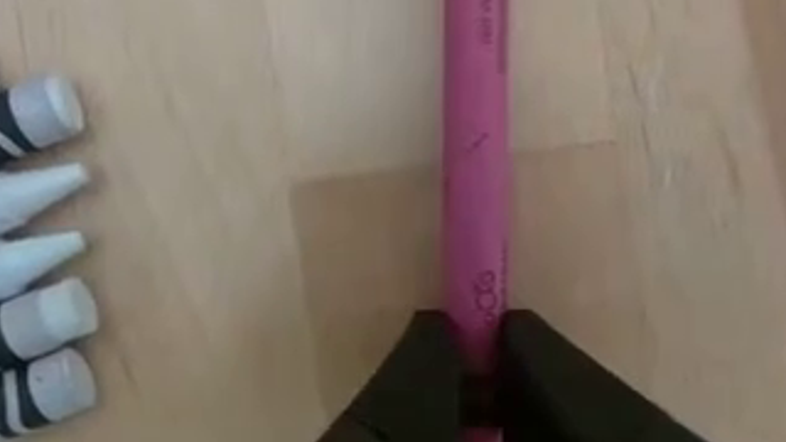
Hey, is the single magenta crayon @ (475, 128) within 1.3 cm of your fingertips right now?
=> No.
